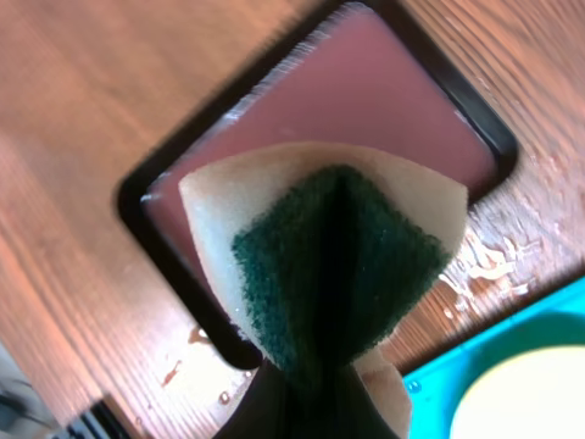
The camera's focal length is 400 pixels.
how about the green-and-cream sponge near [329, 264], is it farther than 20 centimetres from the camera

No

which is deeper the spot at pixel [299, 339] or the spot at pixel [109, 321]

The spot at pixel [109, 321]

Could you work out the distance between the green-and-cream sponge near [329, 264] and the spot at pixel [414, 382]? Round it. Say it as you would aloud.

Twenty-nine centimetres

Depth to the spot at pixel [95, 348], please. Round it. Say it as you would aloud.

Thirty-eight centimetres

What depth would a depth sensor at the camera report for the spot at pixel [373, 237]? Round it. Say it as you would aloud.

Six centimetres

depth of the spot at pixel [127, 383]
Round it. Say it as you would aloud.

Thirty-eight centimetres

